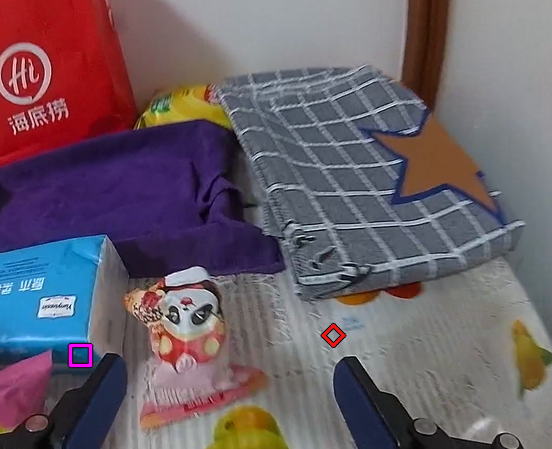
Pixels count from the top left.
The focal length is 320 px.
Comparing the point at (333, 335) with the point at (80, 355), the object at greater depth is the point at (333, 335).
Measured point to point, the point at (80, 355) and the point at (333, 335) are 168 mm apart.
